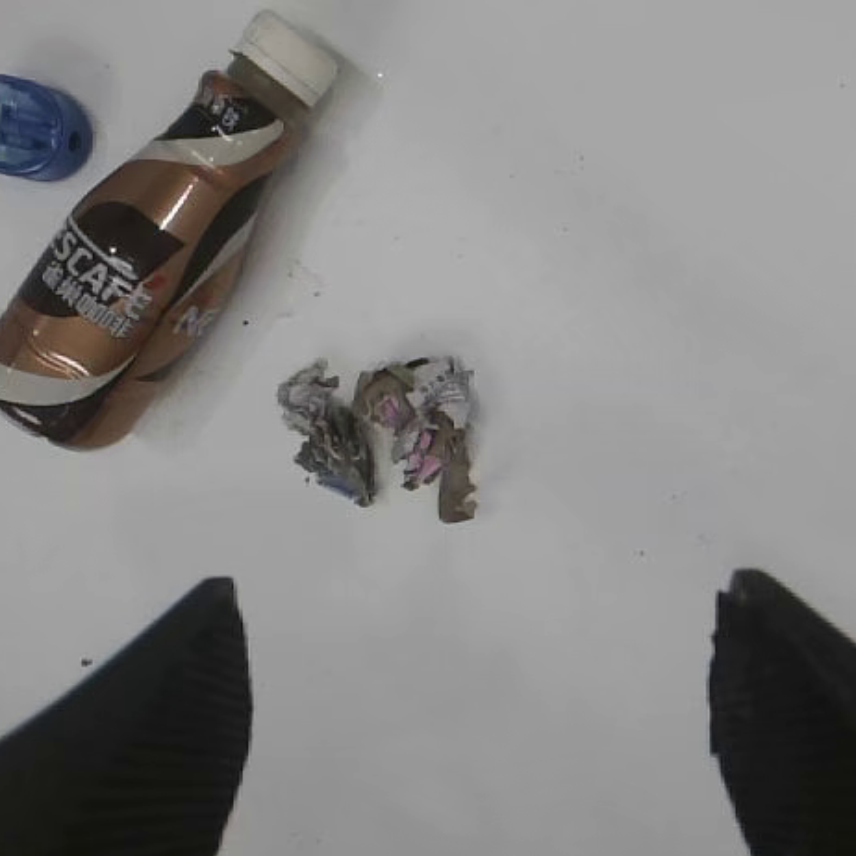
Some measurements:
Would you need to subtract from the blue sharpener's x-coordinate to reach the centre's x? no
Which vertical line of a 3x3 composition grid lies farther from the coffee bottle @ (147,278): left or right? right
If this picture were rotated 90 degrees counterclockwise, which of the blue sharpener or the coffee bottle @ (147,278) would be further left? the blue sharpener
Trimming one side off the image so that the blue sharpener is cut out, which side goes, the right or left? left
